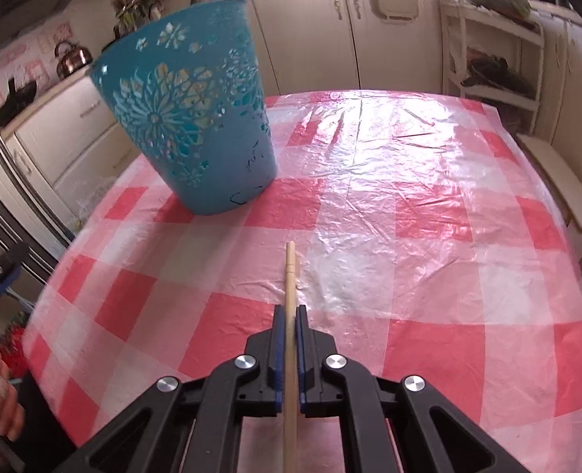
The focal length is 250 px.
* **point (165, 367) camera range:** 12.3 cm
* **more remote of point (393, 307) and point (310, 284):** point (310, 284)
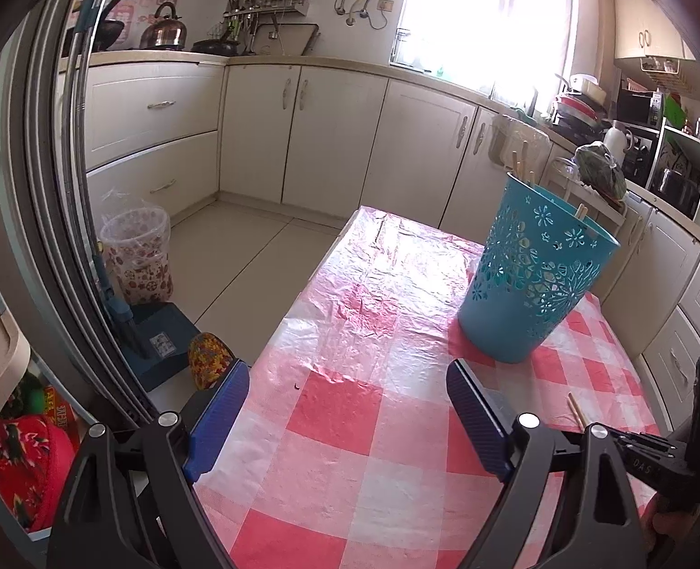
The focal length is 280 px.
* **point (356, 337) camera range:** 23.2 cm
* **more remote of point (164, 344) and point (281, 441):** point (164, 344)
